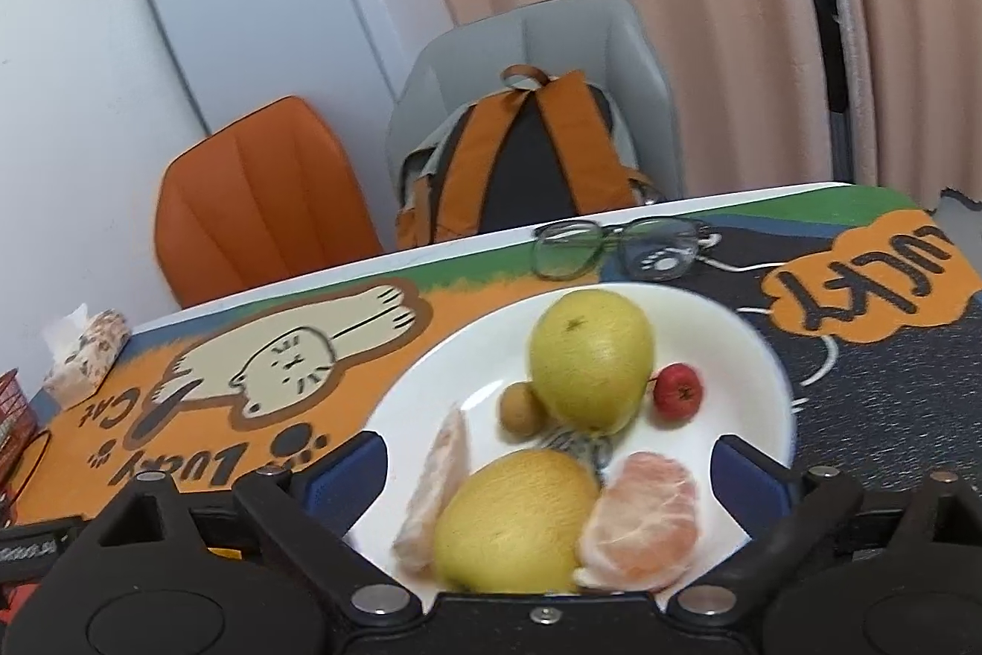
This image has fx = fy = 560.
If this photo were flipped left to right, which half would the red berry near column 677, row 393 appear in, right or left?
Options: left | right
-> left
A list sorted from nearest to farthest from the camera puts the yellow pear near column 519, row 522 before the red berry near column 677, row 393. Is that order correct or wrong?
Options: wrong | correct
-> correct
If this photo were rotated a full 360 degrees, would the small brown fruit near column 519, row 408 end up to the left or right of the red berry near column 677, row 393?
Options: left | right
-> left
